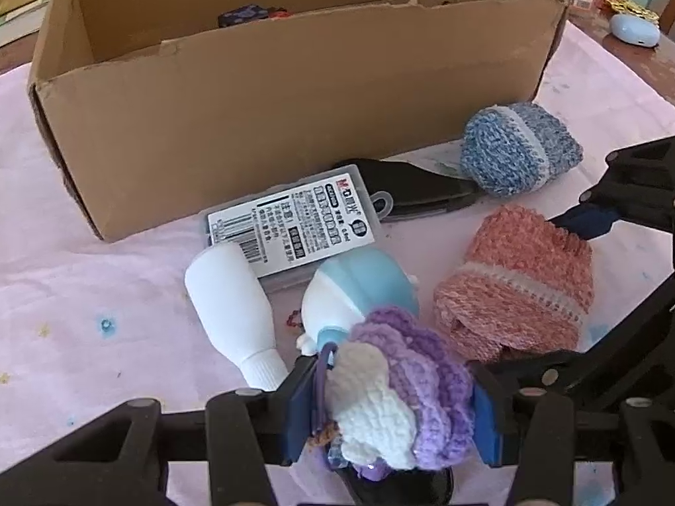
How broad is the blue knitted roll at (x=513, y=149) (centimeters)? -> About 5.3 cm across.
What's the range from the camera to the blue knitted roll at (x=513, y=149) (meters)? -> Depth: 0.260 m.
